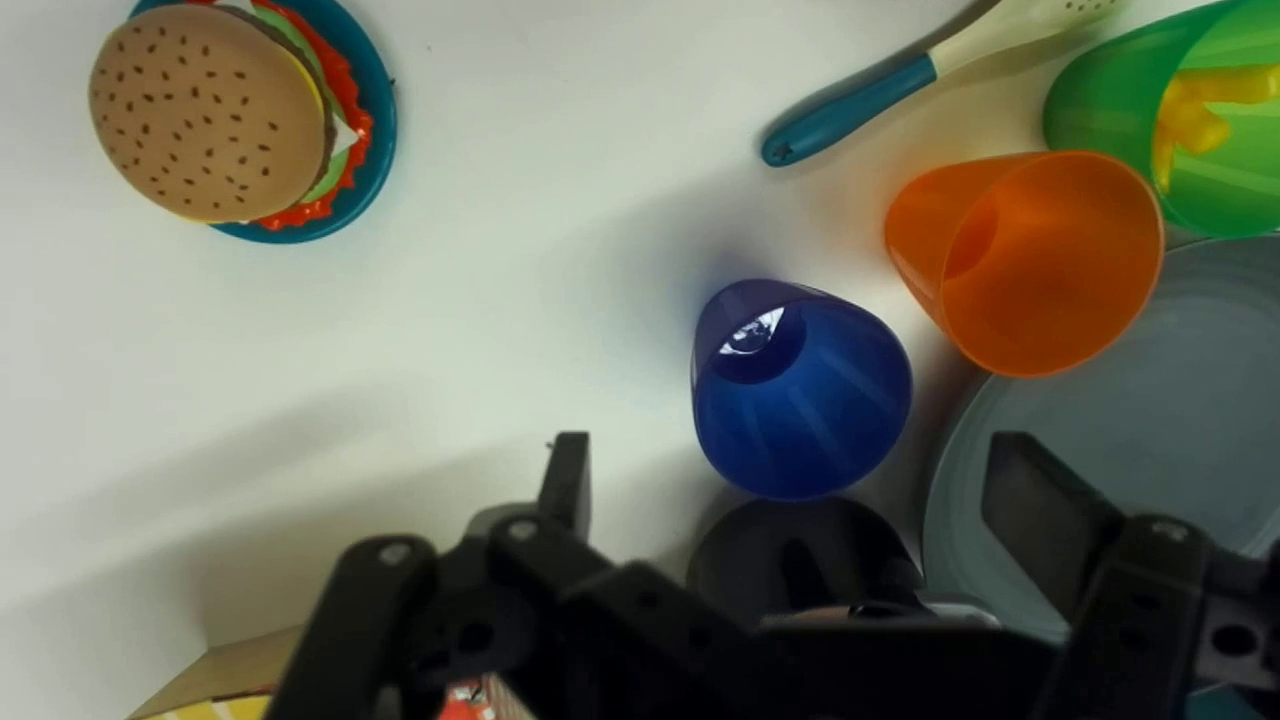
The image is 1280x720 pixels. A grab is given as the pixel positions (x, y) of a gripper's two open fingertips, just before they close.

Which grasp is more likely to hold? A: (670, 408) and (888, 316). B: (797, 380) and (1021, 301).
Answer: A

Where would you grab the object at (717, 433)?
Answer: [[692, 444], [889, 318]]

